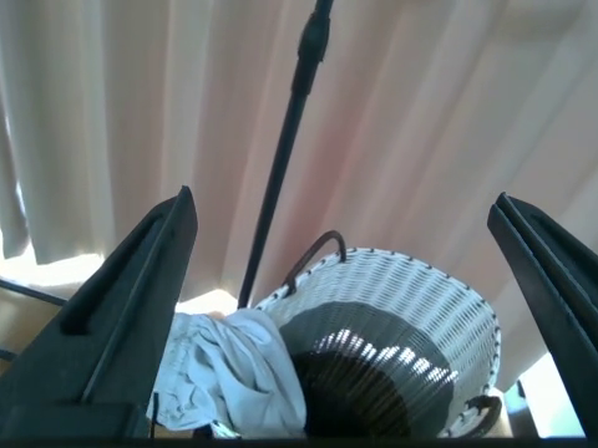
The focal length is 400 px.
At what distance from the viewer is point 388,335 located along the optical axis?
816 millimetres

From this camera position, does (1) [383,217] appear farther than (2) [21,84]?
Yes

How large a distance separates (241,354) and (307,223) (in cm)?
43.2

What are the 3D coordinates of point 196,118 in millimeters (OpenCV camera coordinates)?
(-185, -190, 740)

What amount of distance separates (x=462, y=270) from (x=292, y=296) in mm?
551

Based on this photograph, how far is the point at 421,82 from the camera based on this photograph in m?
0.696

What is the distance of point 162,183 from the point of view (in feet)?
2.763

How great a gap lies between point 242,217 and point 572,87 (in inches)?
26.62

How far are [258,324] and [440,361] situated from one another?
1.376ft

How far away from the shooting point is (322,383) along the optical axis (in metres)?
0.835

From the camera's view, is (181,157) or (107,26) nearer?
(107,26)

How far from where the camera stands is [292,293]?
610 millimetres

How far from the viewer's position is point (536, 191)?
0.829 m

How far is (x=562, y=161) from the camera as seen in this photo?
30.80 inches

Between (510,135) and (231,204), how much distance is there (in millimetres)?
571

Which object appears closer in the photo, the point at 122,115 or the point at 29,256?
the point at 122,115

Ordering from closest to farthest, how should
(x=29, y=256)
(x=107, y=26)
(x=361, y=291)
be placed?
1. (x=107, y=26)
2. (x=361, y=291)
3. (x=29, y=256)

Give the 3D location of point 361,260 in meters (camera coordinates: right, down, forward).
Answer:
(0.114, 0.067, 0.725)

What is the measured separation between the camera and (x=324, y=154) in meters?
0.786

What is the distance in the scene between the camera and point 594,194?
771 millimetres

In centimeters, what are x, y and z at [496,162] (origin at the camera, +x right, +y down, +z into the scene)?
(39.7, -12.3, 79.3)

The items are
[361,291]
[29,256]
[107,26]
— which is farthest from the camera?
[29,256]

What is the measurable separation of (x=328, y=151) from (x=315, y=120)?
7.0 cm
